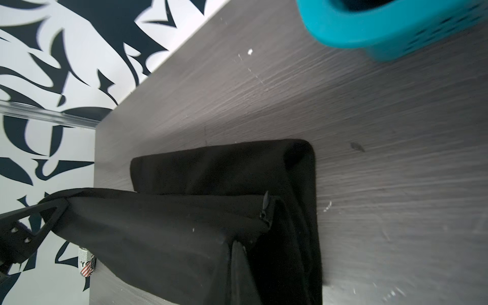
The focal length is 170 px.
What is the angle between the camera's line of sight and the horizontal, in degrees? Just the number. 55
